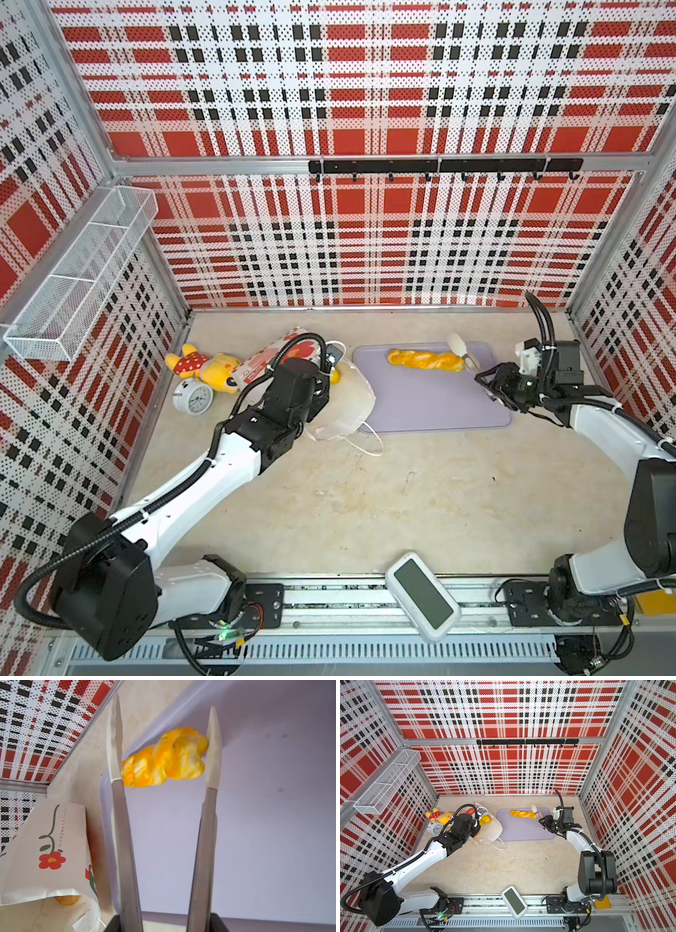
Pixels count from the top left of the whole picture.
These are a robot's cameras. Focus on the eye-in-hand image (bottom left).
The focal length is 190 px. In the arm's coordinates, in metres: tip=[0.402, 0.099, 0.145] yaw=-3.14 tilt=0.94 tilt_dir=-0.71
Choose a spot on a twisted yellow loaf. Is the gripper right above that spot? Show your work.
Twisted yellow loaf: at (167, 756)
Spot straight below the gripper: (160, 928)
Offset right in the picture ≈ -0.057 m (measured in the arm's xy plane; from this camera angle, the point appears right of the landing spot)
Offset up in the picture ≈ 0.117 m
Picture right, in the arm's axes = (cos(yaw), sin(yaw)) = (cos(-3.14), sin(-3.14)) = (-1.000, -0.002)
Picture up, in the arm's axes = (-sin(yaw), cos(yaw)) = (0.002, -1.000)
Move = offset right × picture right + offset up × picture up = -0.057 × (-1.000, -0.002) + 0.117 × (0.002, -1.000) = (0.057, -0.117) m
Target = tip + move = (0.402, 0.099) + (0.057, -0.117) = (0.459, -0.018) m
Length of the move = √(0.057² + (-0.117)²) = 0.130 m
Lined up (within 0.02 m)? 0.130 ≥ 0.02, so no
